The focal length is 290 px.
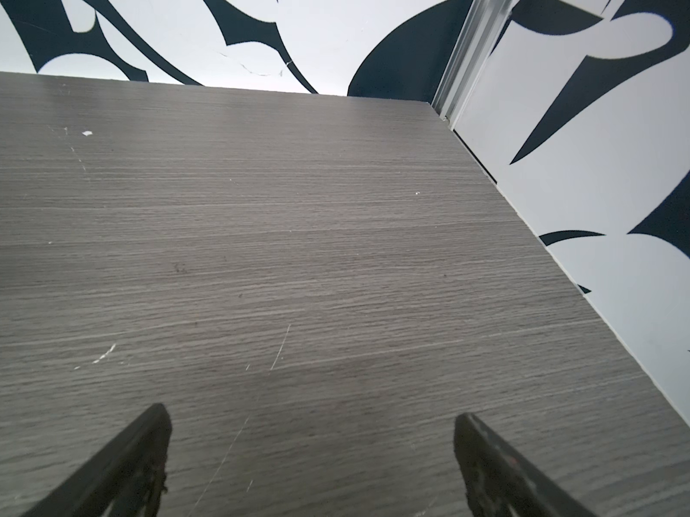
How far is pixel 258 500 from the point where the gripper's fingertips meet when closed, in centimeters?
6.2

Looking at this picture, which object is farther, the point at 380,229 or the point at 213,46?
the point at 213,46

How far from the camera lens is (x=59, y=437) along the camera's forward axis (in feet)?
0.380

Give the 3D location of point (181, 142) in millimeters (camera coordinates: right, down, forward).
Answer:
(-157, -103, 262)

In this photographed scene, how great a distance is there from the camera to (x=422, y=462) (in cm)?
14.8

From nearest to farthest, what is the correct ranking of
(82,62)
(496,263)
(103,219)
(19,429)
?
(19,429) < (103,219) < (496,263) < (82,62)

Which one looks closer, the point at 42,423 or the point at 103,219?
the point at 42,423

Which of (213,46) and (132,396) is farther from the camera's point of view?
(213,46)

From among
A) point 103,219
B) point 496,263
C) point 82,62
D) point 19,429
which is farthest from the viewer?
point 82,62

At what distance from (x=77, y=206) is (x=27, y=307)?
8.0 centimetres

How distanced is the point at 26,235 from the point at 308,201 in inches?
7.75

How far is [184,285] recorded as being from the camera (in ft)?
0.573

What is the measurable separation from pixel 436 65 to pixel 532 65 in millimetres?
127

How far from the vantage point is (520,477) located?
0.234ft

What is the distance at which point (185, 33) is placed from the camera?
326mm

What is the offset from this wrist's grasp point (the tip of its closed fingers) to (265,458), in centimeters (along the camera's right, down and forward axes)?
(-2.6, 3.7, 3.9)

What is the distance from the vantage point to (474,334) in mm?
204

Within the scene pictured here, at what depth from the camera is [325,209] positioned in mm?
249

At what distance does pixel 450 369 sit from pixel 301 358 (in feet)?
0.299

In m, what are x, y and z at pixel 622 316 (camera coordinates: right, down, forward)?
(0.245, 0.049, 0.287)

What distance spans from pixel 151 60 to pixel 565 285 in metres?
0.486

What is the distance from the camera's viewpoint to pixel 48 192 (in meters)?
0.194

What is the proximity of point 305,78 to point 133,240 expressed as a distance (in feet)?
1.044

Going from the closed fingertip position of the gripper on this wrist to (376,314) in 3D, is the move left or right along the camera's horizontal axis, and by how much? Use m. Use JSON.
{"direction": "right", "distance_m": 0.031}

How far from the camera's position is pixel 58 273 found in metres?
0.160

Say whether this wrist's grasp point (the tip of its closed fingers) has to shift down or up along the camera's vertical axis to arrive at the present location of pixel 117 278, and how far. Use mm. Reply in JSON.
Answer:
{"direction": "up", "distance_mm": 39}

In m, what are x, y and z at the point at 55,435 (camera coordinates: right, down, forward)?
(-0.130, 0.075, 0.116)
